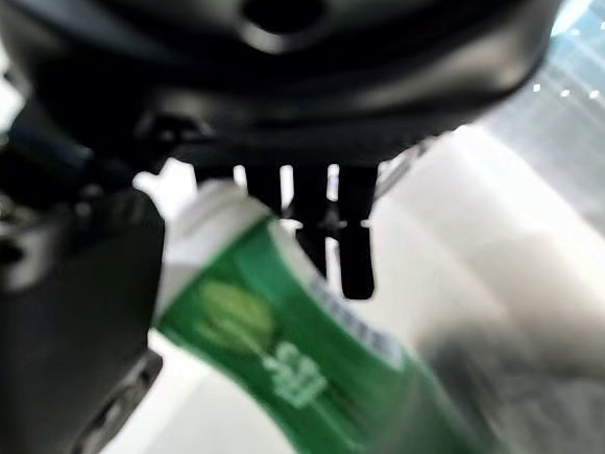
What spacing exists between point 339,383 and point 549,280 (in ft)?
0.578

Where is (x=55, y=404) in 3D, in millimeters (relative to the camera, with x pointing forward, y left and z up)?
(67, 55, -39)

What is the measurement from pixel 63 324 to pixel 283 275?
2.65 inches

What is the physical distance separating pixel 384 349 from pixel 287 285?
0.161ft

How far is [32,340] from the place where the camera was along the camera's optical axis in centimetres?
5.9

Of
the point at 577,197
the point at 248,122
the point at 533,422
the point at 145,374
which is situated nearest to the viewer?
the point at 248,122

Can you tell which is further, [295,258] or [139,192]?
[295,258]

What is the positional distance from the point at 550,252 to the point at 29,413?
279 mm

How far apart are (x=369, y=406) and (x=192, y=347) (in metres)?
0.071

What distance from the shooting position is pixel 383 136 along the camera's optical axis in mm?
63

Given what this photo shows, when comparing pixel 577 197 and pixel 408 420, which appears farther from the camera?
pixel 577 197

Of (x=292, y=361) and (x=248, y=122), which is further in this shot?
(x=292, y=361)

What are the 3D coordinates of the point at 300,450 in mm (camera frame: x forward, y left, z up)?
(116, 1, -84)

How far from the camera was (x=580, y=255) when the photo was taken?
0.215 metres

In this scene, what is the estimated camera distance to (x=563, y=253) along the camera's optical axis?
21.8 cm

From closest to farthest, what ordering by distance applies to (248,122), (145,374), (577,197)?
(248,122) < (145,374) < (577,197)

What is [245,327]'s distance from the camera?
4.46 inches

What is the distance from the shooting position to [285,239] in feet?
0.378

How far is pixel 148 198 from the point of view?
76 mm

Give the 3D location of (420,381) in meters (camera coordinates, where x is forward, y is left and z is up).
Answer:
(0.127, -0.048, -0.063)

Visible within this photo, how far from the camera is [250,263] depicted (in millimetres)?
109

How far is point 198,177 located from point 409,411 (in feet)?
0.393

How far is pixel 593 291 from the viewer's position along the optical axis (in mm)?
202
